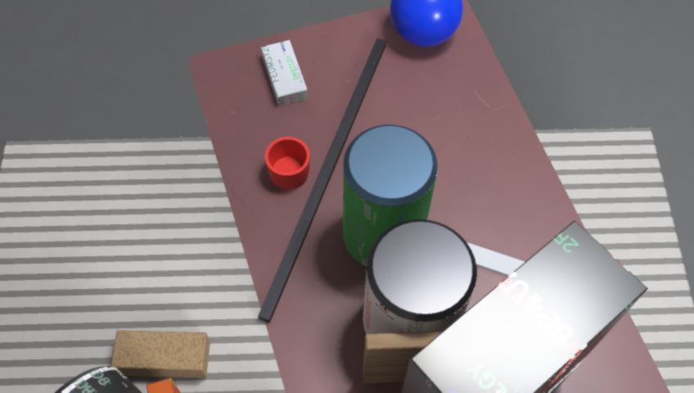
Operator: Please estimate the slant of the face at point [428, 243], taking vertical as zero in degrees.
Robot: 90
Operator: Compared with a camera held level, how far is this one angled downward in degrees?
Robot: 62
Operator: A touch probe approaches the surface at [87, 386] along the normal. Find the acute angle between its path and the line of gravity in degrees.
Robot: 29
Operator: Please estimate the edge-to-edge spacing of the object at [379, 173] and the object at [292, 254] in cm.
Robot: 2.7
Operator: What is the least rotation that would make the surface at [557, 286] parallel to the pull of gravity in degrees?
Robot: 90
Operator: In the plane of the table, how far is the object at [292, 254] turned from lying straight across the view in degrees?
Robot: 70
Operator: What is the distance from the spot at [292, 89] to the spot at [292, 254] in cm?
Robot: 15.6
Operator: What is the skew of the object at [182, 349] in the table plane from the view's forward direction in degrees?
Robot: 89
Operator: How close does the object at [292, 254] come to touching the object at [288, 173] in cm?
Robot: 0.8
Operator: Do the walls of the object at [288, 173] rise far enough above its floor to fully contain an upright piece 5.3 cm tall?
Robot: no
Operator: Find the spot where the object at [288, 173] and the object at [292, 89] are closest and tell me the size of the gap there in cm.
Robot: 5.1
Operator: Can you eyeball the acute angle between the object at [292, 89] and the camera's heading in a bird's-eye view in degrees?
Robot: 18
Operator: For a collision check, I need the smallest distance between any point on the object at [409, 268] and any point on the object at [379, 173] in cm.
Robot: 0.6
